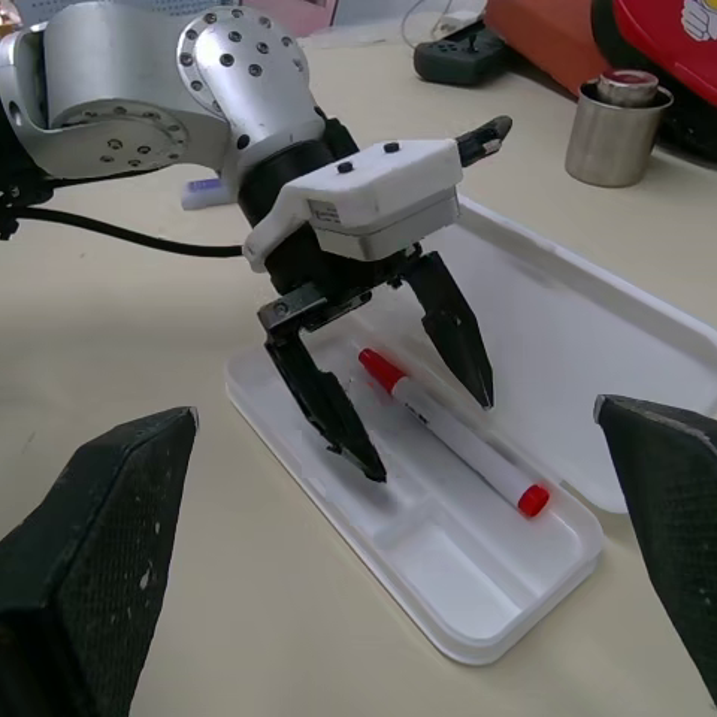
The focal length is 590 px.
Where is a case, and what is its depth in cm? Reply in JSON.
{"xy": [477, 571], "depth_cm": 24.9}
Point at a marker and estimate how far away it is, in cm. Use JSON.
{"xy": [480, 456], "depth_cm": 28.7}
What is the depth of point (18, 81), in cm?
23.2
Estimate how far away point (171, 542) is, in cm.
9.0
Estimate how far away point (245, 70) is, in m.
0.240
